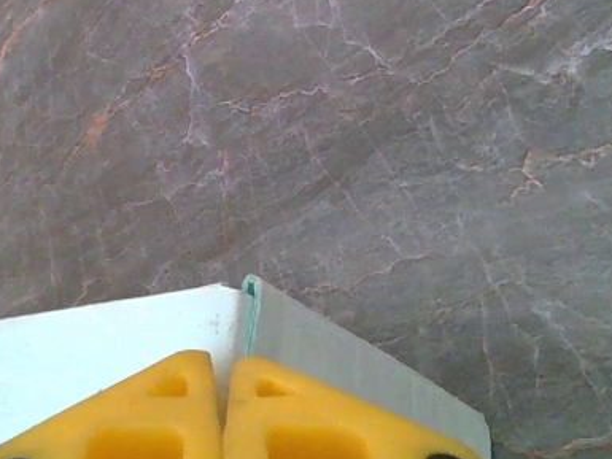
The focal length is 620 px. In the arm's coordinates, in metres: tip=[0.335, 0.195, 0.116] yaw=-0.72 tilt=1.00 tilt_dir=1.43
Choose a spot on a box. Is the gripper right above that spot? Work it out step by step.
Box: pixel (24, 388)
Going straight down, the gripper lands at: (368, 380)
Offset right in the image ≈ -0.053 m
Offset up in the image ≈ -0.001 m
Image right, in the arm's axes = (cos(yaw), sin(yaw)) = (cos(-0.72), sin(-0.72)) = (0.752, -0.659)
Image up, in the arm's axes = (-sin(yaw), cos(yaw)) = (0.659, 0.752)
Move = offset right × image right + offset up × image up = -0.053 × (0.752, -0.659) + (-0.001) × (0.659, 0.752) = (-0.041, 0.034) m
New position = tip + move = (0.335, 0.195) + (-0.041, 0.034) = (0.294, 0.229) m
Length of the move = √((-0.041)² + 0.034²) = 0.053 m
Lined up (within 0.02 m)? 0.053 ≥ 0.02, so no
